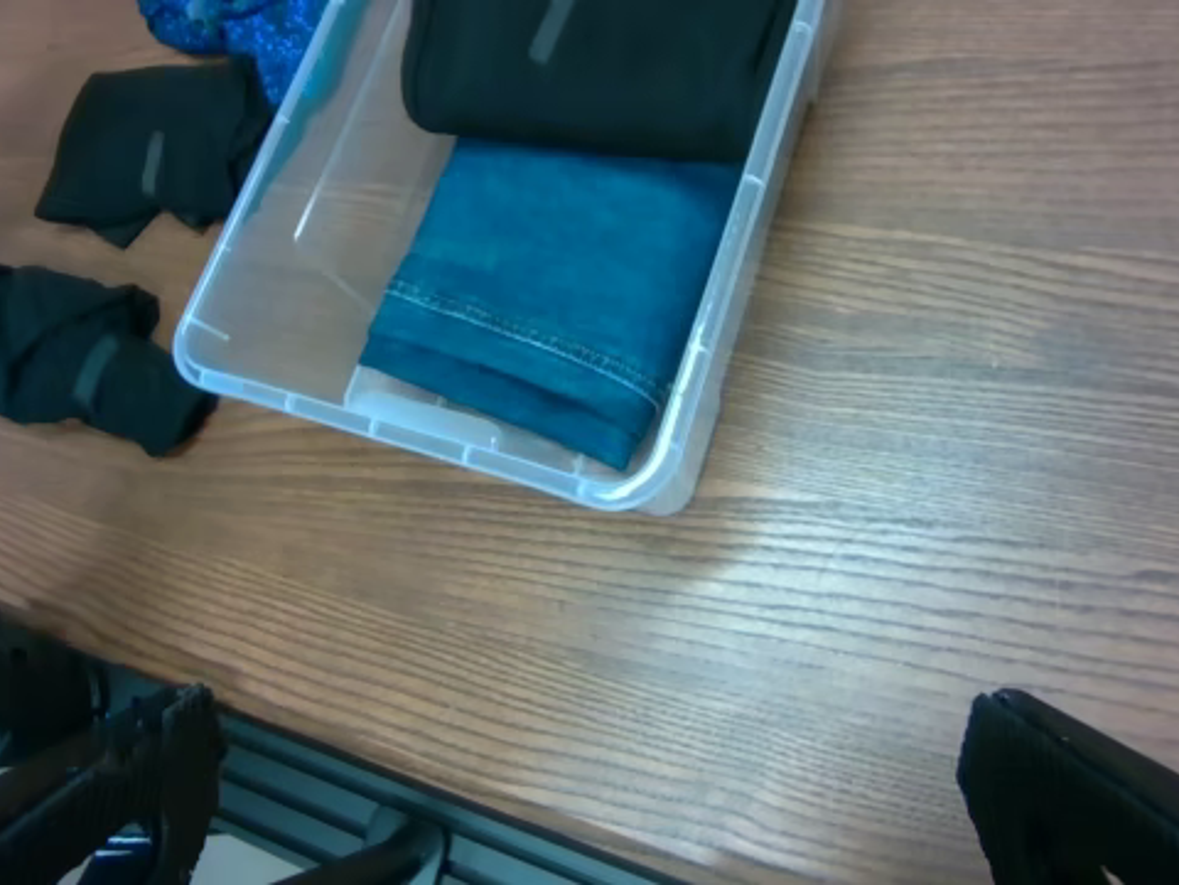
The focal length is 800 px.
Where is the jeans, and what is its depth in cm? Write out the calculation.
Location: (534, 320)
Endpoints: (496, 416), (603, 157)
Apparent span = sqrt((603 - 496)^2 + (416 - 157)^2) = 280 px
Actual span ≈ 15.8 cm
Depth = focal length * actual span / apparent span = 800 * 15.8 / 280 = 45.1 cm
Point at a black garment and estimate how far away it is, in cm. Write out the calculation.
Location: (38, 342)
Endpoints: (50, 422), (85, 281)
Apparent span = sqrt((85 - 50)^2 + (422 - 281)^2) = 145 px
Actual span ≈ 10.6 cm
Depth = focal length * actual span / apparent span = 800 * 10.6 / 145 = 58.5 cm
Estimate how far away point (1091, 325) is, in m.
0.412
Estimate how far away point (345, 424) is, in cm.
38.7
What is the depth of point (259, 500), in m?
0.536
